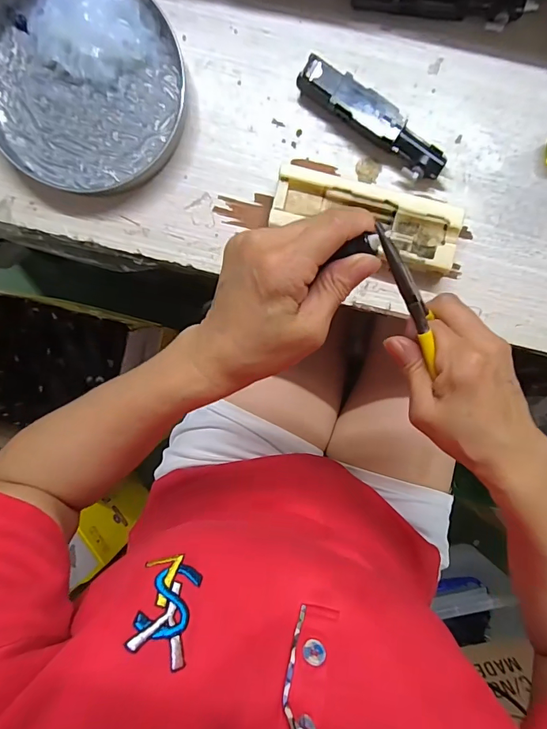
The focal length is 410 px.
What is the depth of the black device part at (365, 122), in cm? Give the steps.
Edges: (302, 69), (444, 166)
Actual span ≈ 12.6 cm
Span in pixels = √((444 − 302)² + (166 − 69)²) = 172 px
Depth = focal length × actual span / span in pixels = 410 × 12.6 / 172 = 30.0 cm
